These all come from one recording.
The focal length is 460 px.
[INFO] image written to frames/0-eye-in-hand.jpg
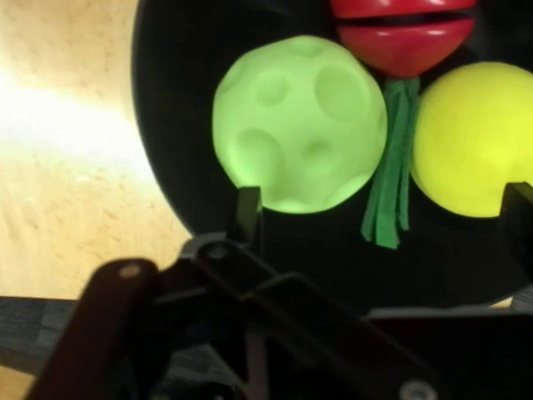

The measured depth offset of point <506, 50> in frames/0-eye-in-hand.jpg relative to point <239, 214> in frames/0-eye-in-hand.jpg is 6.5 cm.
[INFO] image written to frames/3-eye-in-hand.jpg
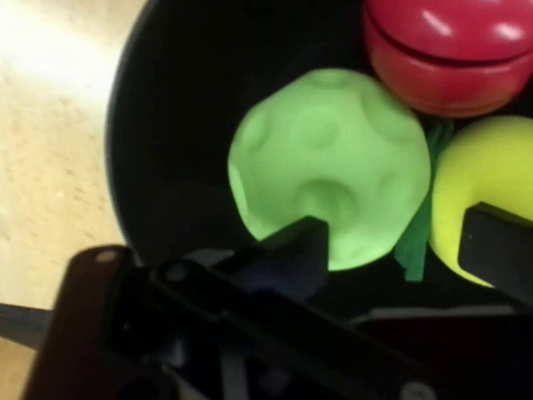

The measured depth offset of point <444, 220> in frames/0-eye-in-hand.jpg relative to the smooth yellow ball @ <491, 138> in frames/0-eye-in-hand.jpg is 5.7 cm.
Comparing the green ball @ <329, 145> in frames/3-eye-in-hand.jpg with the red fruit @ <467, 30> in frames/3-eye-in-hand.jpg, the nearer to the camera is the red fruit.
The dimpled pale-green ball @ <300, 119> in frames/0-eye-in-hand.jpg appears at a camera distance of 16.7 cm.
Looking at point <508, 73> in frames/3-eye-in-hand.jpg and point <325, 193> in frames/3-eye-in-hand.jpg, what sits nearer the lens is point <508, 73> in frames/3-eye-in-hand.jpg.
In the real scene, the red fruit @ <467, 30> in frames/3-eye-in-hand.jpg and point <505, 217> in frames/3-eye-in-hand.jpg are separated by 5.3 cm, point to point.
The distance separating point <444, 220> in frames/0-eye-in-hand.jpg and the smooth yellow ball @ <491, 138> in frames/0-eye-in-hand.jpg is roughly 6.7 cm.
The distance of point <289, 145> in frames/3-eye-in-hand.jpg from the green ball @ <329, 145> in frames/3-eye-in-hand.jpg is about 1.3 cm.
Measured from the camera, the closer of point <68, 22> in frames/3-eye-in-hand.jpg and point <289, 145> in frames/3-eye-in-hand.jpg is point <289, 145> in frames/3-eye-in-hand.jpg.
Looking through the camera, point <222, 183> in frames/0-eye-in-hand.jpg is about 20.7 cm away.
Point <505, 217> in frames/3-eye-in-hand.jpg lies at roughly 12.7 cm from the camera.
